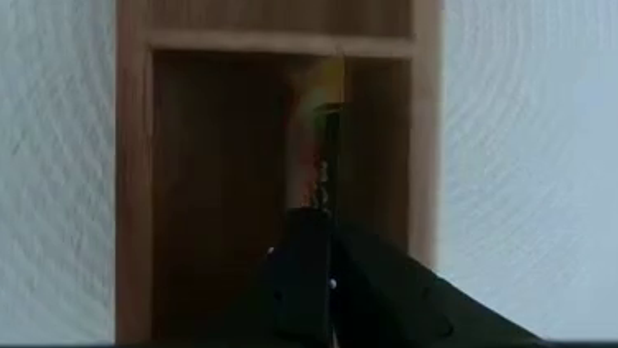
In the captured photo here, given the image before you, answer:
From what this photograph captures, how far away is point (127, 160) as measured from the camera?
114 mm

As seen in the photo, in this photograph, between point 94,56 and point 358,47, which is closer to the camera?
point 358,47

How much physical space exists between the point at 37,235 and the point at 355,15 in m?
0.11

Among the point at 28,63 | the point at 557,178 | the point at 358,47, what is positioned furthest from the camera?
the point at 557,178

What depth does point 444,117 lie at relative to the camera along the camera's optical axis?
18.9cm

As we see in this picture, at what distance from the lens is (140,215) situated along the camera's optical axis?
0.12m

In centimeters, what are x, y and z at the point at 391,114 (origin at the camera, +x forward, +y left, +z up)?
(13.3, -2.0, 1.5)

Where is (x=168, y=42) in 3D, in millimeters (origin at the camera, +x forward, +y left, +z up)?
(113, 31, 29)

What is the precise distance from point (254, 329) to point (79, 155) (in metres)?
0.12

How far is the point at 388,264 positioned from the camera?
3.20 inches

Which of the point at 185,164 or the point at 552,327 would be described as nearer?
the point at 185,164

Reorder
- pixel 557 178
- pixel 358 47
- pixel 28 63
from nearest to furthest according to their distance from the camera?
1. pixel 358 47
2. pixel 28 63
3. pixel 557 178

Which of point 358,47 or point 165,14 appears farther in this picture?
point 165,14

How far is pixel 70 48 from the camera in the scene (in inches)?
6.00

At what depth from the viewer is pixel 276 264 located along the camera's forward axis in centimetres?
8.0

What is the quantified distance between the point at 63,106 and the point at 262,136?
6.0 centimetres

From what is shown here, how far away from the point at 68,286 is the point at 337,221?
3.94 inches

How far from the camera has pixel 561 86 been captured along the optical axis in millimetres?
202

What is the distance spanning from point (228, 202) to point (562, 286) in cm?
13.4

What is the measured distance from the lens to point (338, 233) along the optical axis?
95mm

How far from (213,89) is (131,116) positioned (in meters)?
0.05

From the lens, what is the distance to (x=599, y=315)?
21.7cm

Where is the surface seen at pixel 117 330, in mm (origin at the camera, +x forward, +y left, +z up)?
(120, 43, -35)
